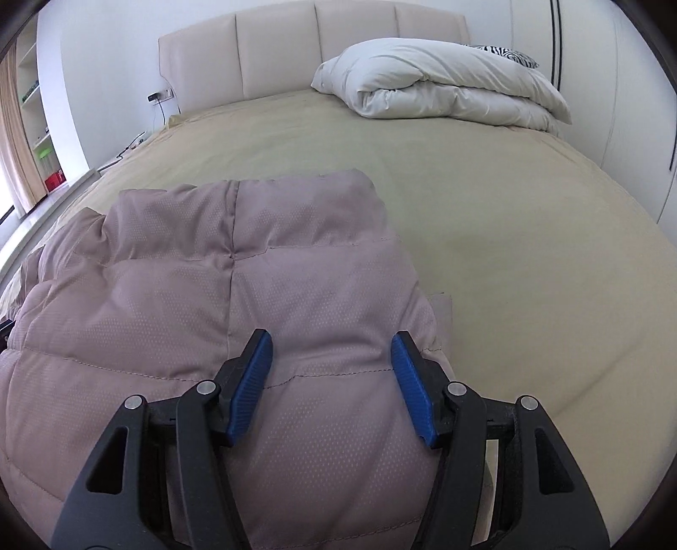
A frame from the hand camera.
more remote of the spot at (416, 131) and the spot at (288, 107) - the spot at (288, 107)
nearer the camera, the spot at (220, 67) or the spot at (299, 288) - the spot at (299, 288)
viewer distance to the spot at (208, 192) - 16.4 centimetres
line length the spot at (288, 107) to the spot at (208, 192) - 84.7 centimetres
the spot at (557, 284) distance to camera - 16.7 centimetres
the spot at (147, 368) camera depth - 10.3 centimetres
